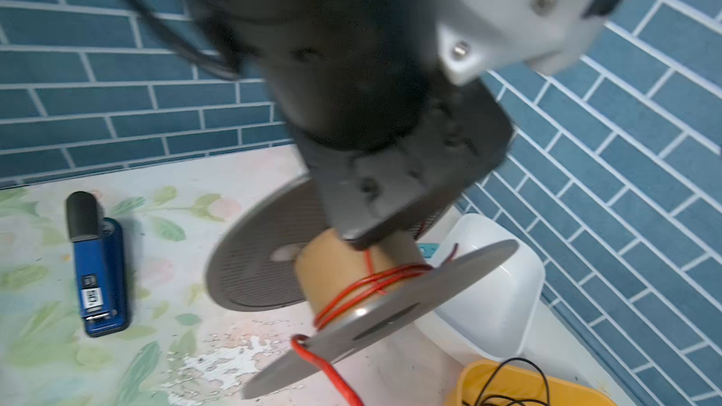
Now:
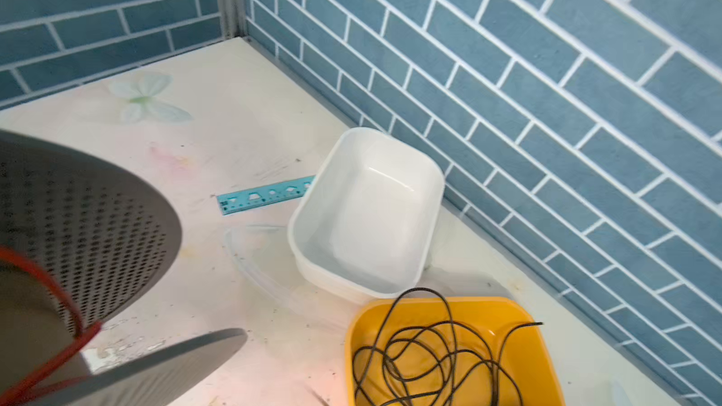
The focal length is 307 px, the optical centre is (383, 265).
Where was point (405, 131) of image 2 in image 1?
[508, 224]
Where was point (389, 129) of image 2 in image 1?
[494, 219]
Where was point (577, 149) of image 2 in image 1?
[682, 271]
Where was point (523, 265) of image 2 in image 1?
[609, 370]
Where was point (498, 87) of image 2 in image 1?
[608, 206]
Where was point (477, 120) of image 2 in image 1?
[582, 228]
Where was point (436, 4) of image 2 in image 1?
[562, 136]
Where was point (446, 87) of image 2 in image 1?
[557, 197]
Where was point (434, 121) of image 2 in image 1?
[538, 221]
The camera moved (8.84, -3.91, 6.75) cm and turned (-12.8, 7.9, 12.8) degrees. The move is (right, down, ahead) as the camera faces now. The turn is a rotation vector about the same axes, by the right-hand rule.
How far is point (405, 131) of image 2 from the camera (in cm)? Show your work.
Same point in image 1: (508, 224)
Lens distortion: small, but non-square pixels can throw off triangulation
Depth by eye ≈ 53.2 cm
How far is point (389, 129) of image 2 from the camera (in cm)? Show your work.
Same point in image 1: (494, 219)
Lens distortion: small, but non-square pixels can throw off triangulation
Depth by eye ≈ 54.9 cm
